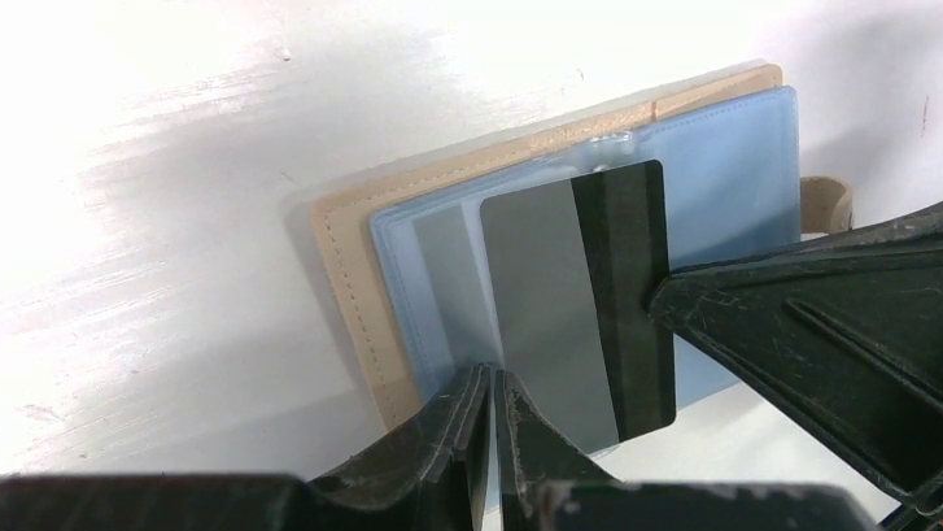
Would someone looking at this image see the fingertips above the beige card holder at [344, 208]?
no
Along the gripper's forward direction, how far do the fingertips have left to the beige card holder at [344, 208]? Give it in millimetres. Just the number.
22
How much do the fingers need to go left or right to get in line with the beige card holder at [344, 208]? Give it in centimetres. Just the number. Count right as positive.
-3
